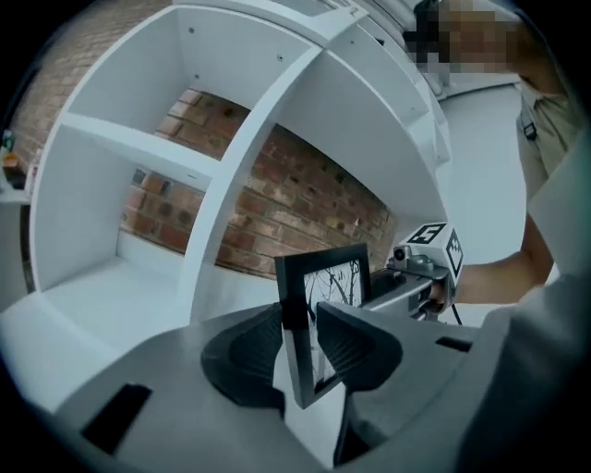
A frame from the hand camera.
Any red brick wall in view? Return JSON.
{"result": true}
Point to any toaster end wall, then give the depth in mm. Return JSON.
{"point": null, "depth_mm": null}
